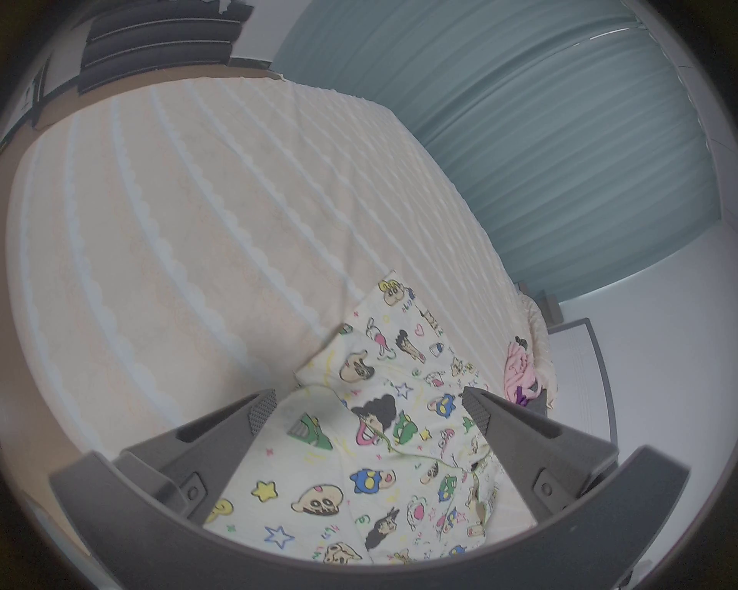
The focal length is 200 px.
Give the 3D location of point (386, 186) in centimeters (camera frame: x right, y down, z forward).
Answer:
(4.3, -25.7, 43.8)

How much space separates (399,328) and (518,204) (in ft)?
4.815

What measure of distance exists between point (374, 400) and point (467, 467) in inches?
11.23

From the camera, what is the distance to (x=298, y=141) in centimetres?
30.2

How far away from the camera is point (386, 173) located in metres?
0.475

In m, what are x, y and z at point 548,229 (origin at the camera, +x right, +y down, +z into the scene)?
(1.311, -0.476, 1.101)

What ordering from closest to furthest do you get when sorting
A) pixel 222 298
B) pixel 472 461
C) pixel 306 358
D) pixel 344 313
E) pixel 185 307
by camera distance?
pixel 185 307 < pixel 222 298 < pixel 306 358 < pixel 344 313 < pixel 472 461

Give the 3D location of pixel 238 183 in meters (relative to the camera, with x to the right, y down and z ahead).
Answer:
(-0.163, -0.140, 0.204)

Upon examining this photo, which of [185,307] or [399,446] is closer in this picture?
[185,307]

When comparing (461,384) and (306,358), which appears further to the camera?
(461,384)

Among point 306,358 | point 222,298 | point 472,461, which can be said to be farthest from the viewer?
point 472,461

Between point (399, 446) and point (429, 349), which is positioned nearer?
point (399, 446)

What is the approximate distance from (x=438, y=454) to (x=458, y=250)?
55.8cm

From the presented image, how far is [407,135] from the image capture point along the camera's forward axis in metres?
0.823

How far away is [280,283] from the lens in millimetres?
204

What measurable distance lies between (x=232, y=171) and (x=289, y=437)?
1.024 ft

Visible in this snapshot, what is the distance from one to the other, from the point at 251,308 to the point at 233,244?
2.82 inches

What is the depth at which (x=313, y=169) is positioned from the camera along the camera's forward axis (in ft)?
0.982

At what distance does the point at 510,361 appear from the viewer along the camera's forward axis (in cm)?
58.3

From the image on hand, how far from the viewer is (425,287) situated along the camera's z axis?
38.4cm

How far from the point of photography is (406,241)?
40.1cm

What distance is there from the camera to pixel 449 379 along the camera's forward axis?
13.00 inches

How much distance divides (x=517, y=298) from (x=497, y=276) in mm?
376
